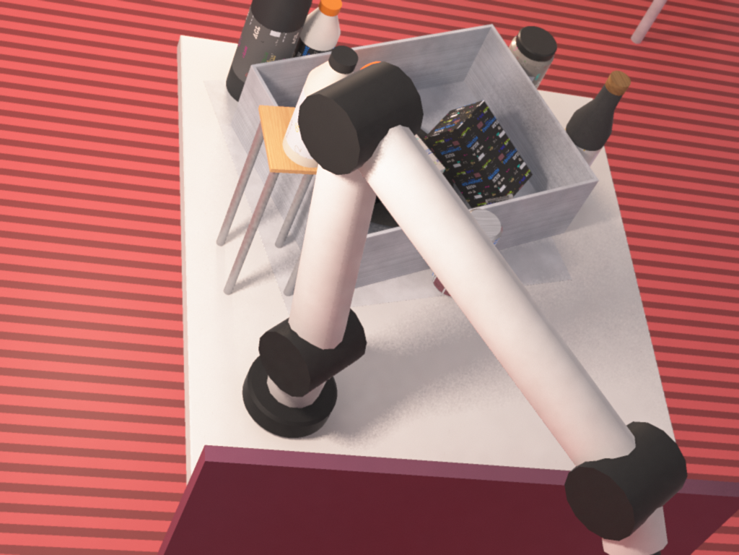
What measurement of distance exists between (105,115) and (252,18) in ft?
3.844

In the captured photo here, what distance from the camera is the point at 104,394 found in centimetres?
267.9

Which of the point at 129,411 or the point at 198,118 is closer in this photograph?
the point at 198,118

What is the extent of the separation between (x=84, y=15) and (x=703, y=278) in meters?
1.496

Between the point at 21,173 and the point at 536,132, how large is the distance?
4.029 feet

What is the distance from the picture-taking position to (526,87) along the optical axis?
2107 mm

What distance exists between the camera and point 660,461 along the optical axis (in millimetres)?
1473

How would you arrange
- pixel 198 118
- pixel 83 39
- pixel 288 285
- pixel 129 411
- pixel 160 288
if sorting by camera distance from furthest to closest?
pixel 83 39 → pixel 160 288 → pixel 129 411 → pixel 198 118 → pixel 288 285

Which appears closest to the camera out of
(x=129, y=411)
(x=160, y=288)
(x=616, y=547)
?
(x=616, y=547)

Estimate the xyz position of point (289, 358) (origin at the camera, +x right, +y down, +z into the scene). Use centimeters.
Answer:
(-9.0, 9.2, 167.2)

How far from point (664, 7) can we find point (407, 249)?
218.6cm

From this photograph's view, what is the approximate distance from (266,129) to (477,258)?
14.47 inches

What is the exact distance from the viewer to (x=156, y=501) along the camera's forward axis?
258.5 centimetres

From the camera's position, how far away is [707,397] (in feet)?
10.222

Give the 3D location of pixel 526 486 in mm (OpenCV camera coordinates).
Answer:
(182, 242, 1708)

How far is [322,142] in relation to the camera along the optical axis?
4.783 ft

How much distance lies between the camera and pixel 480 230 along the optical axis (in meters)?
1.468

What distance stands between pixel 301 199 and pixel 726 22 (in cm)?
237.1

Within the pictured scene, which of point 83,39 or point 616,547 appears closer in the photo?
point 616,547

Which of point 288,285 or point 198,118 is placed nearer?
point 288,285

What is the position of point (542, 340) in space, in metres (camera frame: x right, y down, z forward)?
(0.171, 0.062, 1.459)

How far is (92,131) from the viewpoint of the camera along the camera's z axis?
3033 millimetres

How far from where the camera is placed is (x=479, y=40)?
2.160 m
